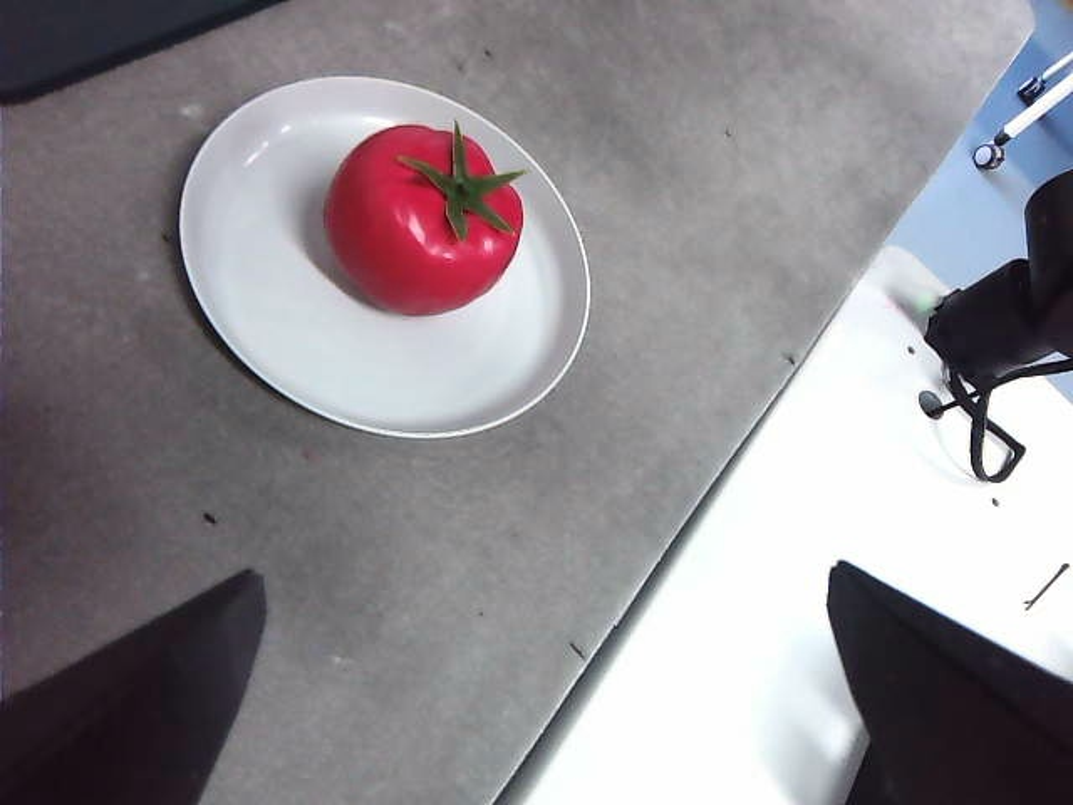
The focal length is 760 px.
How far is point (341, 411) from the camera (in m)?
0.322
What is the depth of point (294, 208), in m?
0.350
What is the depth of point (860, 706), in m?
0.111
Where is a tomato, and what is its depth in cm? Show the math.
Position in the image: (423, 225)
Edge pixels: (324, 219), (522, 219)
Size in the image = 522 - 324 = 198 px
Actual size ~ 8.4 cm
Distance = focal length * actual size / size in the image = 760 * 8.4 / 198 = 32.2 cm
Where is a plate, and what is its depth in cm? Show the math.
Position in the image: (456, 373)
Edge pixels: (203, 148), (567, 366)
Size in the image = sqrt((567 - 203)**2 + (366 - 148)**2) = 424 px
Actual size ~ 18.6 cm
Distance = focal length * actual size / size in the image = 760 * 18.6 / 424 = 33.3 cm
